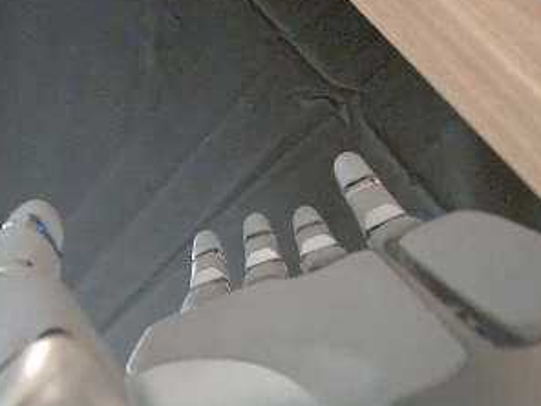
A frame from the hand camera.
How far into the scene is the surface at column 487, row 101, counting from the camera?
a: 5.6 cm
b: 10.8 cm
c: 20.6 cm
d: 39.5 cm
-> d: 39.5 cm
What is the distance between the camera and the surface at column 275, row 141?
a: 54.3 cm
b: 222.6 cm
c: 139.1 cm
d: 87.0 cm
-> a: 54.3 cm
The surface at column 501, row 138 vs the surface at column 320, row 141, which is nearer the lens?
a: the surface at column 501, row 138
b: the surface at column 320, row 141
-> a: the surface at column 501, row 138
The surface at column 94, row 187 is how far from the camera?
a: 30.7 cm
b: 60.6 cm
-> b: 60.6 cm
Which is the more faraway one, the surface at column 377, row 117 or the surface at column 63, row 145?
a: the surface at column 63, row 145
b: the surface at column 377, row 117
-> a: the surface at column 63, row 145
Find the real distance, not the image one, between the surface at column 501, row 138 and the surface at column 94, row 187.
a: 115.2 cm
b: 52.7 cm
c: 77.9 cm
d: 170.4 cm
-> b: 52.7 cm
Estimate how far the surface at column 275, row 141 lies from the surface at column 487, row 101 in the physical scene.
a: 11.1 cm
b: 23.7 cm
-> b: 23.7 cm
